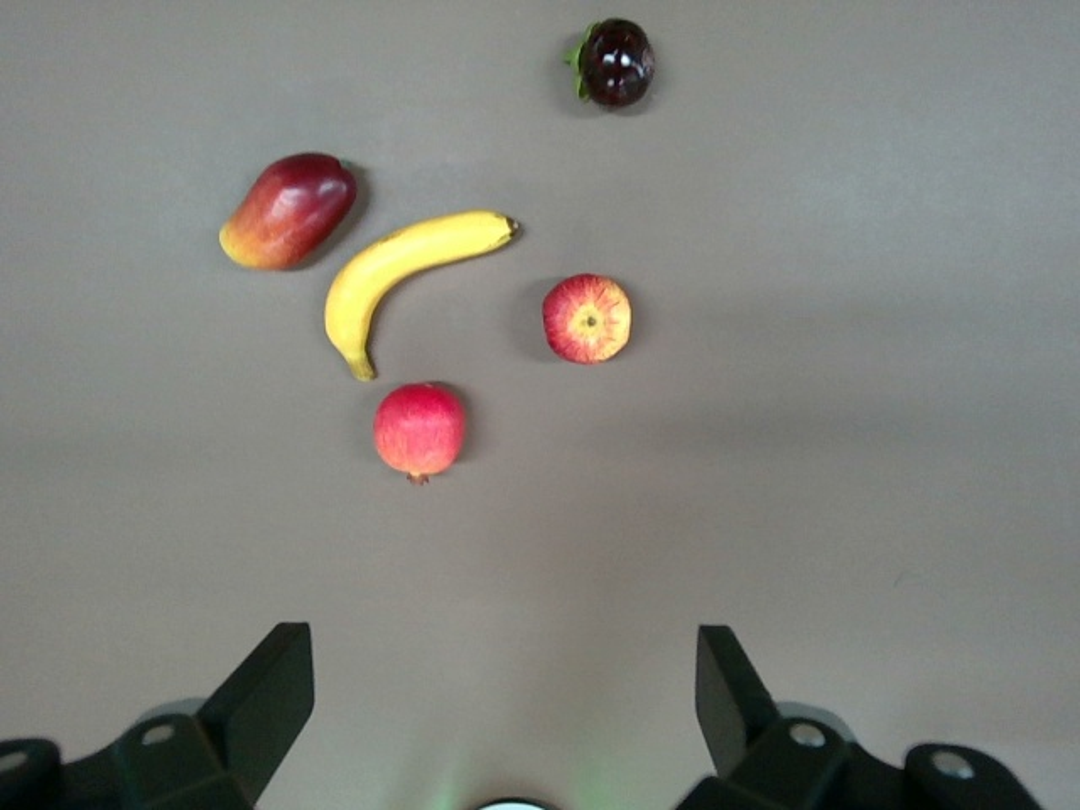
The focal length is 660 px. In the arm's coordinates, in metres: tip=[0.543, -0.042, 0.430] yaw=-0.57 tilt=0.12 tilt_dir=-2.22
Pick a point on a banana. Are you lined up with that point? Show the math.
Banana: at (432, 243)
Where the gripper would land: (538, 381)
Offset right in the picture ≈ -0.084 m
Offset up in the picture ≈ 0.121 m
Picture right, in the arm's axes = (cos(yaw), sin(yaw)) = (cos(-0.57), sin(-0.57)) = (0.842, -0.540)
Picture up, in the arm's axes = (-sin(yaw), cos(yaw)) = (0.540, 0.842)
Move = offset right * picture right + offset up * picture up = -0.084 * (0.842, -0.540) + 0.121 * (0.540, 0.842) = (-0.005, 0.147) m
Goal = tip + move = (0.543, -0.042) + (-0.005, 0.147) = (0.538, 0.105) m
Length of the move = sqrt((-0.005)^2 + 0.147^2) = 0.147 m
Lined up (within 0.02 m)? 0.147 >= 0.02, so no
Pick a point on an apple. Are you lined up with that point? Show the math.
Apple: at (586, 307)
Where the gripper would land: (538, 381)
Offset right in the picture ≈ 0.040 m
Offset up in the picture ≈ 0.069 m
Picture right, in the arm's axes = (cos(yaw), sin(yaw)) = (cos(-0.57), sin(-0.57)) = (0.842, -0.540)
Picture up, in the arm's axes = (-sin(yaw), cos(yaw)) = (0.540, 0.842)
Move = offset right * picture right + offset up * picture up = 0.040 * (0.842, -0.540) + 0.069 * (0.540, 0.842) = (0.071, 0.036) m
Goal = tip + move = (0.543, -0.042) + (0.071, 0.036) = (0.614, -0.006) m
Length of the move = sqrt(0.071^2 + 0.036^2) = 0.080 m
Lined up (within 0.02 m)? 0.080 >= 0.02, so no
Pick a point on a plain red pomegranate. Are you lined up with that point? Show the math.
Plain red pomegranate: at (417, 417)
Where the gripper would land: (538, 381)
Offset right in the picture ≈ -0.098 m
Offset up in the picture ≈ -0.018 m
Picture right, in the arm's axes = (cos(yaw), sin(yaw)) = (cos(-0.57), sin(-0.57)) = (0.842, -0.540)
Picture up, in the arm's axes = (-sin(yaw), cos(yaw)) = (0.540, 0.842)
Move = offset right * picture right + offset up * picture up = -0.098 * (0.842, -0.540) + (-0.018) * (0.540, 0.842) = (-0.092, 0.038) m
Goal = tip + move = (0.543, -0.042) + (-0.092, 0.038) = (0.451, -0.004) m
Length of the move = sqrt((-0.092)^2 + 0.038^2) = 0.100 m
Lined up (within 0.02 m)? 0.100 >= 0.02, so no
